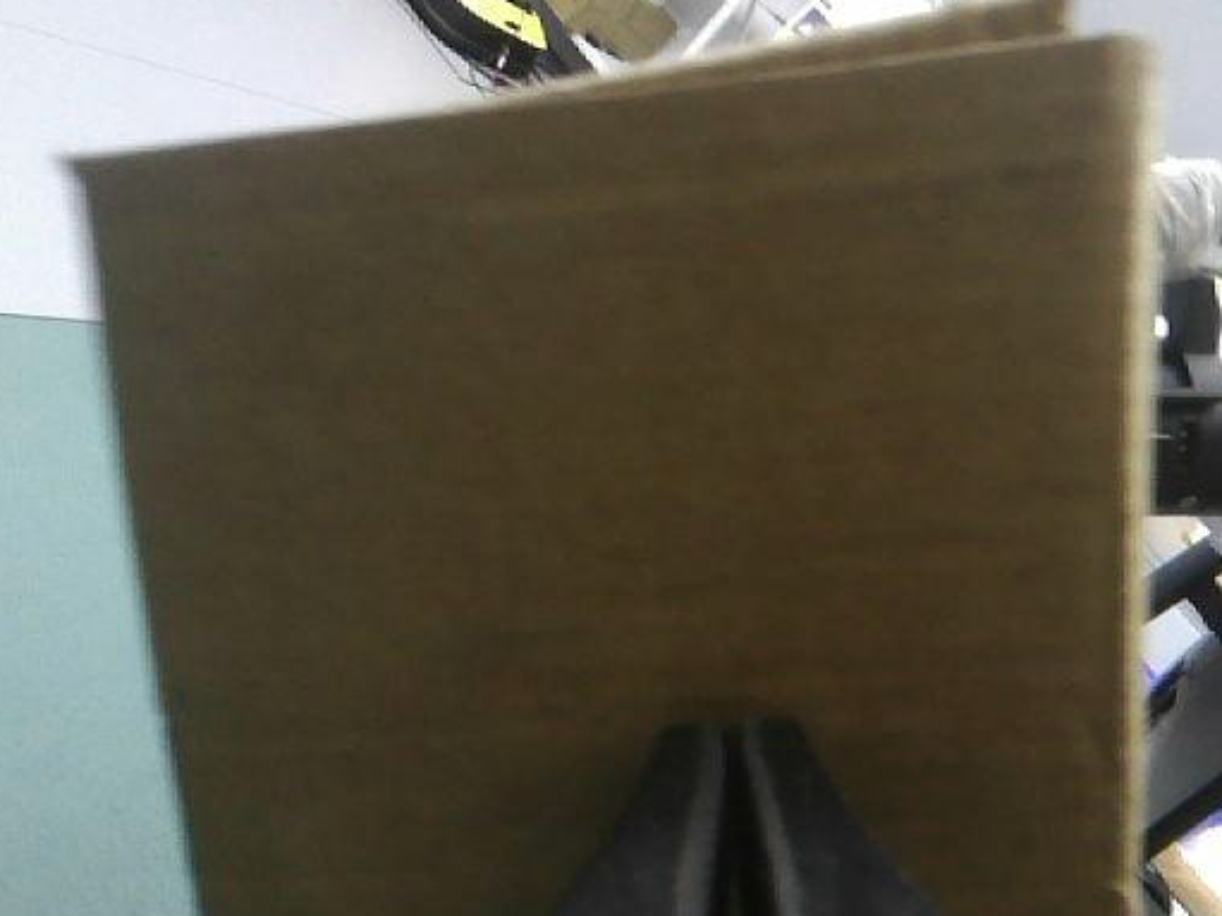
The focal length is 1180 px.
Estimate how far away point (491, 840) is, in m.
0.126
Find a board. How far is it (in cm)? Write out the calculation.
Location: (637, 414)
Endpoints: (159, 676), (1145, 511)
Size in pixels = sqrt((1145 - 159)^2 + (676 - 511)^2) = 1000 px
Actual size ≈ 10.4 cm
Depth = focal length * actual size / size in pixels = 1180 * 10.4 / 1000 = 12.3 cm
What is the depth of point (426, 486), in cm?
11.8
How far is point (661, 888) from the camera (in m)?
0.085
